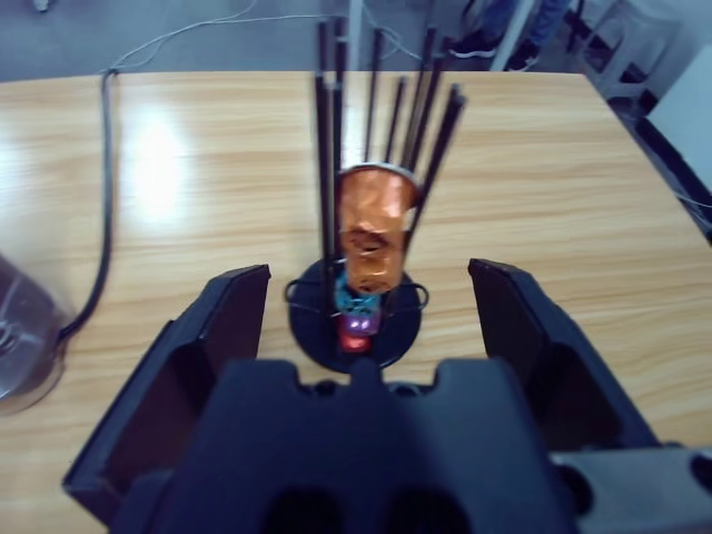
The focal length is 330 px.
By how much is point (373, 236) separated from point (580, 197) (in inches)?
13.98

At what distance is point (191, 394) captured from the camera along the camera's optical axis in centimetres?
7.6

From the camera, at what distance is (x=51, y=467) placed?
205mm

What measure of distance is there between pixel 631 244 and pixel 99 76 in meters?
0.650

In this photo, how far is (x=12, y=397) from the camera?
205 mm

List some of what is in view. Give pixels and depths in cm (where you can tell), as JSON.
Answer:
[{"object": "black wire capsule stand", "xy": [309, 330]}, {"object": "shiny orange capsule", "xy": [373, 218], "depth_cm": 11.7}]

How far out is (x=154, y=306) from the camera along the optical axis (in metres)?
0.265

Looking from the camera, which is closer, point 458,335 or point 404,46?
point 458,335

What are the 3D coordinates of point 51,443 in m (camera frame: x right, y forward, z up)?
(-0.209, 0.212, -0.107)

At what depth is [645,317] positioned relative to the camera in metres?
0.301

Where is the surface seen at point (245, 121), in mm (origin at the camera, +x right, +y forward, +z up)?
(-139, 382, 186)

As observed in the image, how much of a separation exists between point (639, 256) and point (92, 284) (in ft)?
1.676

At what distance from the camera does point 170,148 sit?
35.1 cm

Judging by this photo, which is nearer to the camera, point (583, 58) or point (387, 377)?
point (387, 377)

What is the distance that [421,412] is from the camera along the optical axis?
0.051 m

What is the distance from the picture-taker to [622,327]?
294 millimetres

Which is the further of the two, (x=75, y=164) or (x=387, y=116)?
(x=387, y=116)

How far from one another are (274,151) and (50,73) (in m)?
2.100
